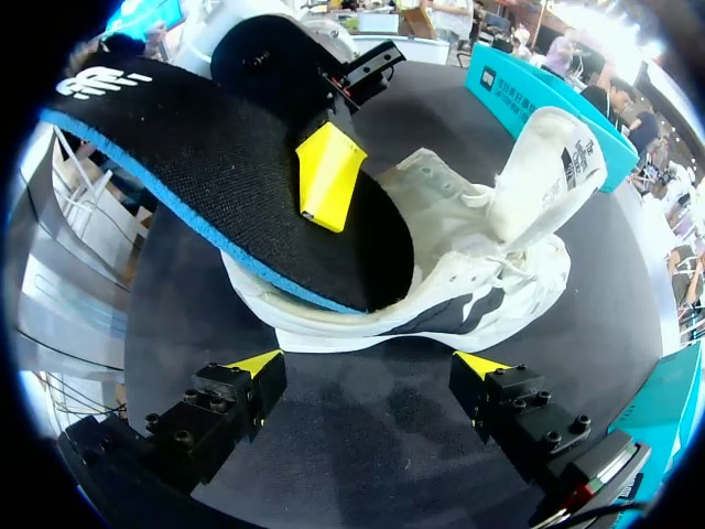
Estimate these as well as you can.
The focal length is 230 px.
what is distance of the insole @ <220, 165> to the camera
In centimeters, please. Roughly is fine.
Its depth is about 5 centimeters.

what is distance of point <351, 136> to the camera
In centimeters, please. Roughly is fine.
Its depth is about 9 centimeters.

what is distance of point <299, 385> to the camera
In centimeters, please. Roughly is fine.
Its depth is about 17 centimeters.

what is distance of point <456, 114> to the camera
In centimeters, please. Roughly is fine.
Its depth is about 34 centimeters.

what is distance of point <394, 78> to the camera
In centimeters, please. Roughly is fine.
Its depth is about 42 centimeters.

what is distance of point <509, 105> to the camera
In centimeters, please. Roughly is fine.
Its depth is about 30 centimeters.

